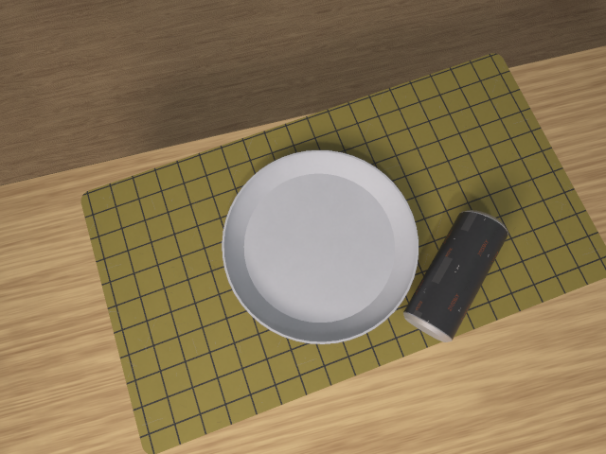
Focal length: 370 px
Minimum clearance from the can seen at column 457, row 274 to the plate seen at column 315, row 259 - 0.7 centimeters
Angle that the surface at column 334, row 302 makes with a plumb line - 90°
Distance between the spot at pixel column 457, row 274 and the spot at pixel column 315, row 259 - 14.7 centimeters
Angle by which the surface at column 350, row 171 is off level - 45°
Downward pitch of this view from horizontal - 78°
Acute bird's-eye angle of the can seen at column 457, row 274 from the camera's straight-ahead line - 35°
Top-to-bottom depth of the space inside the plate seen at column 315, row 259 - 2.1 centimeters
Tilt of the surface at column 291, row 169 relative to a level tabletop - 45°
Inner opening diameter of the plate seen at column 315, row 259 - 20.6 centimeters
